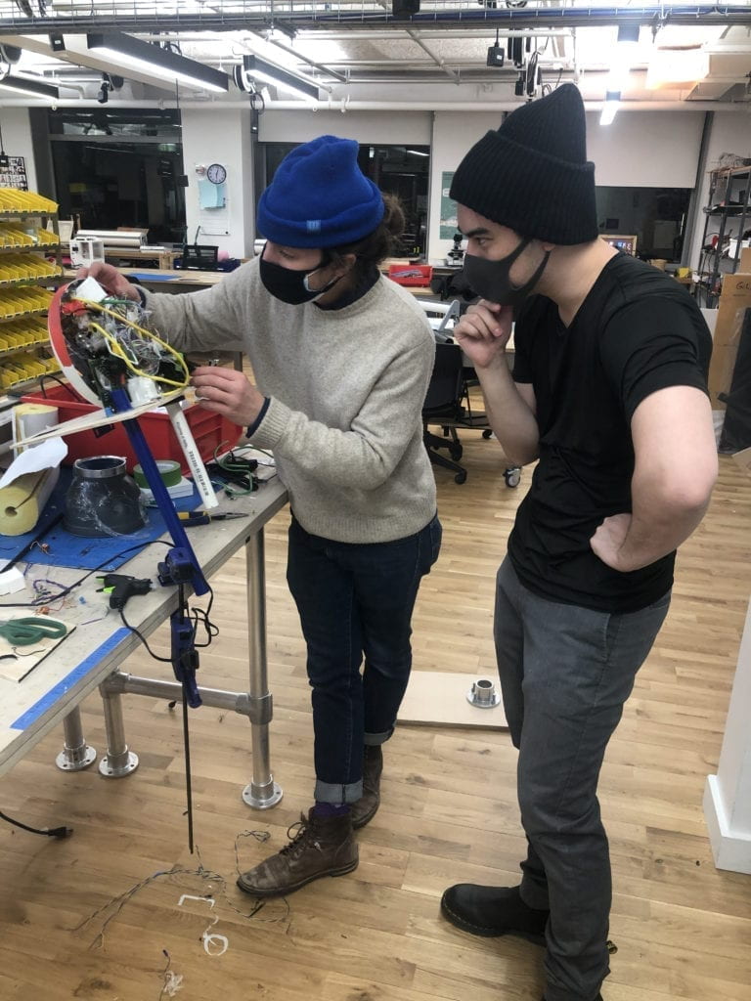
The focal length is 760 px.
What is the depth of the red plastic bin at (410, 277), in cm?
583.2
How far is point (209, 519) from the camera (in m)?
1.46
